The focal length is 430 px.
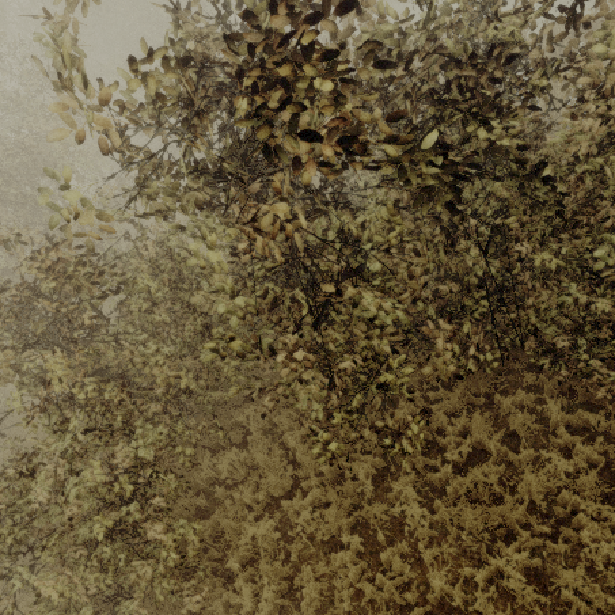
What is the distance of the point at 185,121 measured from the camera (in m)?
3.90

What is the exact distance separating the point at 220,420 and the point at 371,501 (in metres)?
3.58

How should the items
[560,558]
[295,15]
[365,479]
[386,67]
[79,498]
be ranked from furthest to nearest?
[365,479], [560,558], [79,498], [386,67], [295,15]

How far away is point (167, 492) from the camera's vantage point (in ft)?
20.0

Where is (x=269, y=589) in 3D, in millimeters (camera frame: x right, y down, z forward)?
(-565, 4224, 6114)

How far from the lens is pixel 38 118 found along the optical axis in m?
13.0

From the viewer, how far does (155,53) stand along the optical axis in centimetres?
340

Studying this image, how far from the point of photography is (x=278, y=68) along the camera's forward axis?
2731 mm

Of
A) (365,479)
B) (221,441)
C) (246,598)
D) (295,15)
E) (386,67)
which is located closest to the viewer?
(295,15)

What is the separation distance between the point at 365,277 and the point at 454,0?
3419 mm

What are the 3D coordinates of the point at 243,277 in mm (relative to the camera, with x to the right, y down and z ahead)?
(-818, -355, 5617)

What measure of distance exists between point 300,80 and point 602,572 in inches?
250

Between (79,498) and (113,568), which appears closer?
(79,498)

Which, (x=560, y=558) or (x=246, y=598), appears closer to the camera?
(x=560, y=558)

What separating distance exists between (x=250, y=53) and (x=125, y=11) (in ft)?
76.6

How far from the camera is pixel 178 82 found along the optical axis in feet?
13.7

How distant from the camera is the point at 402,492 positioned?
6.63 metres

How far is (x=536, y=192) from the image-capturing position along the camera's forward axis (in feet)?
13.8

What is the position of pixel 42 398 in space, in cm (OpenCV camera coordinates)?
(-327, 114, 525)

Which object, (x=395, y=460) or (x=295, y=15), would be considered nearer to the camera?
(x=295, y=15)

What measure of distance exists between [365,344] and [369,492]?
334cm

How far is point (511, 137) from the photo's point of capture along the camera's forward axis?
3.99m

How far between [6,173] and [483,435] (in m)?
13.1
